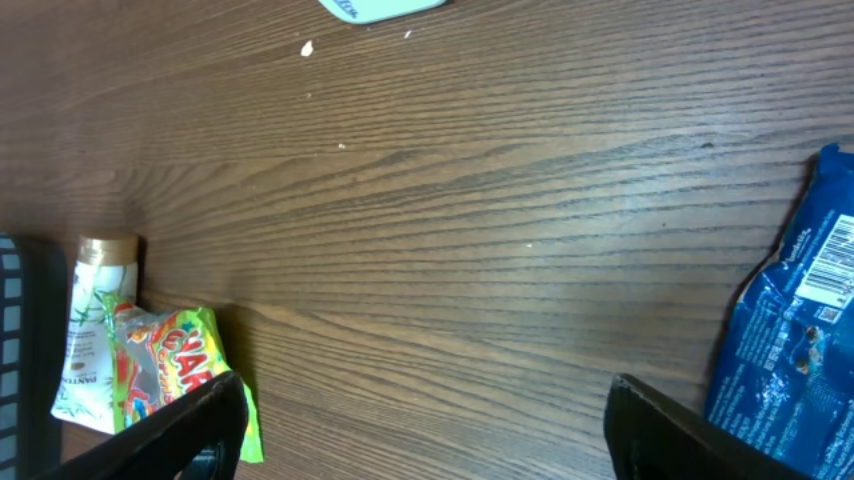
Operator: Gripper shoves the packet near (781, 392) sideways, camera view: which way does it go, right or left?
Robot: right
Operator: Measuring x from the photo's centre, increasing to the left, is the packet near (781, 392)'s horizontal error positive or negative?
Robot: negative
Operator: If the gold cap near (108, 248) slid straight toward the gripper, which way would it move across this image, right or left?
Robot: right
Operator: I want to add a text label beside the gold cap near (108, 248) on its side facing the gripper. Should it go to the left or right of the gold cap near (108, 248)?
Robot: right
